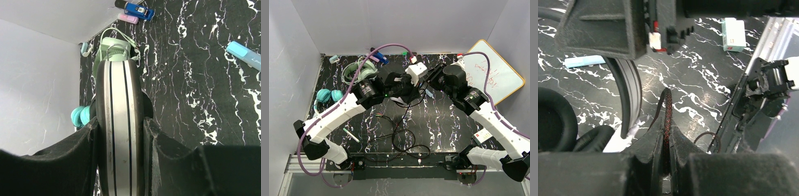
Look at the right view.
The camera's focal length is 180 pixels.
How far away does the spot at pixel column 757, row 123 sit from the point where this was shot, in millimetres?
497 millimetres
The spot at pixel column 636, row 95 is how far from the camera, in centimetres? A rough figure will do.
17 centimetres
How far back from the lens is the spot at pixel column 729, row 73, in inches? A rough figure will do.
20 inches
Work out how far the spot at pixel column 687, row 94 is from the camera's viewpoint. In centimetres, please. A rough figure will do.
49 centimetres
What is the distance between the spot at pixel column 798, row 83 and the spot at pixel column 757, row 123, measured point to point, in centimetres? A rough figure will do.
18 centimetres
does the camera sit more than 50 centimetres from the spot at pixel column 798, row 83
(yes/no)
no
